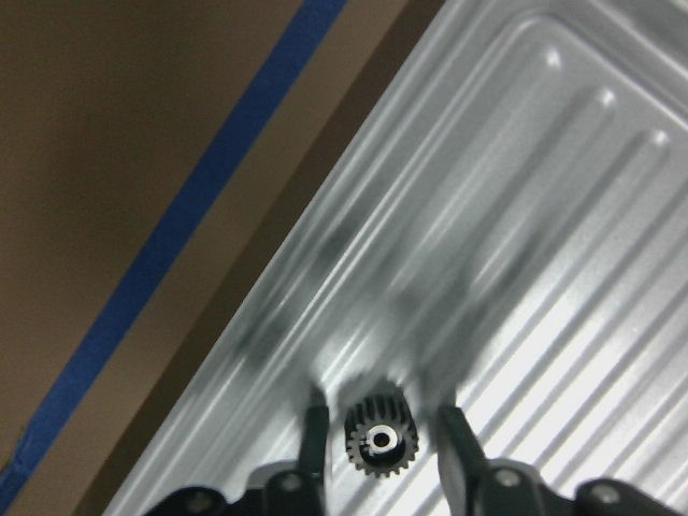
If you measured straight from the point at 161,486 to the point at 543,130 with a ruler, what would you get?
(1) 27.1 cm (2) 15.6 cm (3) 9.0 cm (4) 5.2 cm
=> (2) 15.6 cm
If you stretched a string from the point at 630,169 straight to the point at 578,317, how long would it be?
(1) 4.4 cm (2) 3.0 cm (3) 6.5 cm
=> (1) 4.4 cm
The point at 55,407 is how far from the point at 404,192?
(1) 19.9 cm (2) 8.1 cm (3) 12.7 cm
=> (3) 12.7 cm
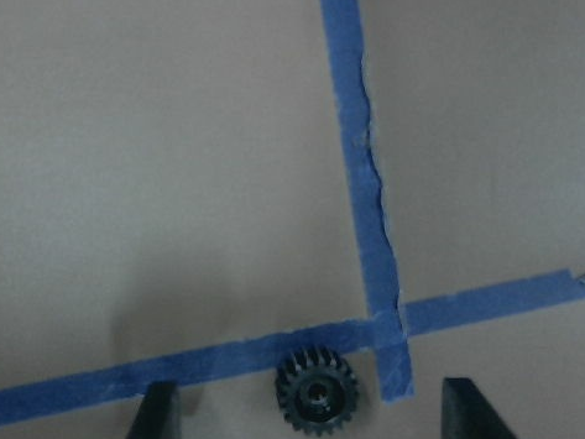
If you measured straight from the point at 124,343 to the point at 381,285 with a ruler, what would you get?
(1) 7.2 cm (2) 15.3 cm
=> (1) 7.2 cm
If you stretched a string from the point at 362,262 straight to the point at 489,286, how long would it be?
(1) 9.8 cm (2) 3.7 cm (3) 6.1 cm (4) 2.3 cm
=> (2) 3.7 cm
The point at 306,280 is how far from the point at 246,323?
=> 2.0 cm.
